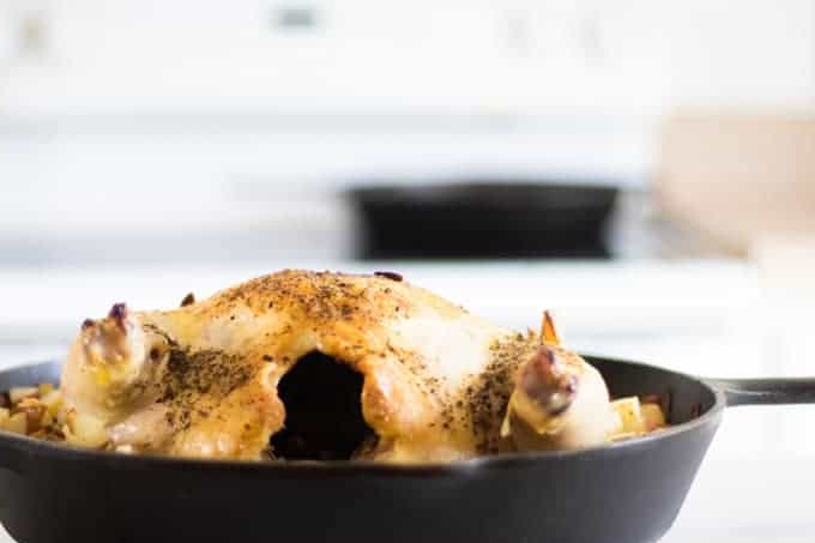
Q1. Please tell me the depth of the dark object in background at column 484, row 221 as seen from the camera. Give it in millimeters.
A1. 2223 mm

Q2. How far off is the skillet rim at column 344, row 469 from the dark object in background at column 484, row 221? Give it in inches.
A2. 53.6 in

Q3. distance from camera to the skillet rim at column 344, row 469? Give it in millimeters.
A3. 878 mm

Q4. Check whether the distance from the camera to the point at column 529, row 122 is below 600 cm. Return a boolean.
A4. true

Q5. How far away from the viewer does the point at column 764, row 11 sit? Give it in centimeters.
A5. 260.8 cm

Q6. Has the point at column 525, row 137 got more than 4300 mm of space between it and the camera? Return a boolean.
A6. false

